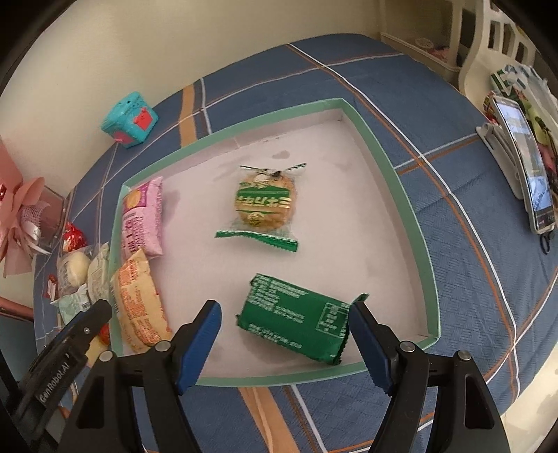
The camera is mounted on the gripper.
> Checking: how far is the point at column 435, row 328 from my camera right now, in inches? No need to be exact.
4in
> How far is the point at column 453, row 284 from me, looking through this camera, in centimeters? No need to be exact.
13cm
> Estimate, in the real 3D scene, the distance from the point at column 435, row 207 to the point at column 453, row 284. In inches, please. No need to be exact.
3in
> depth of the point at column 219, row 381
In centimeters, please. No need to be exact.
15cm
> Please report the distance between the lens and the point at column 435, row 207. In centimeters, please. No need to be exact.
15cm
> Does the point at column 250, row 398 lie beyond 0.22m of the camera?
no
